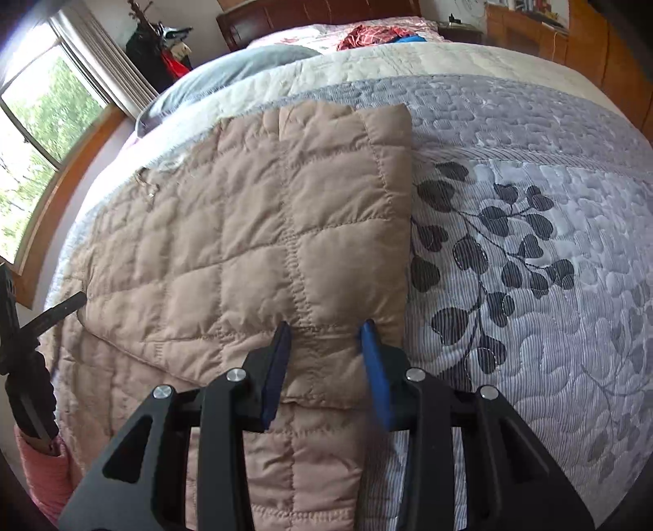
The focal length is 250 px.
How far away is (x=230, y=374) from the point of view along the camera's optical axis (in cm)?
7.6

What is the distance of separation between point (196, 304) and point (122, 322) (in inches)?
4.10

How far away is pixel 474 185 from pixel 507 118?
11.6 cm

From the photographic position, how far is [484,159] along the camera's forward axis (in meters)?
0.157

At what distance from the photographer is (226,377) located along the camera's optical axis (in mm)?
75

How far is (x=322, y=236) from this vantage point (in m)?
0.131

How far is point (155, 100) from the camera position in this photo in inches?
25.80

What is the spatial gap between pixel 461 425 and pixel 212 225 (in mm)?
181

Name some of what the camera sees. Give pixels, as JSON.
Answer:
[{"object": "window", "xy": [41, 135]}]

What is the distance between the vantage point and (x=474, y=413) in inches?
2.40

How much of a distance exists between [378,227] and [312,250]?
0.036 meters

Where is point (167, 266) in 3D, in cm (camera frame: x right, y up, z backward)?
(-12.1, 0.1, -16.2)

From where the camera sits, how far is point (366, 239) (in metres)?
0.121

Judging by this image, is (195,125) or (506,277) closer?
(506,277)

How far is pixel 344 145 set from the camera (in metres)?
0.149

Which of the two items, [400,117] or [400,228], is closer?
[400,228]

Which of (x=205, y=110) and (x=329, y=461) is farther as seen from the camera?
(x=205, y=110)

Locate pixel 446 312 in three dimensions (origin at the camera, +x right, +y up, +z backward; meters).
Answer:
(0.067, -0.025, -0.127)
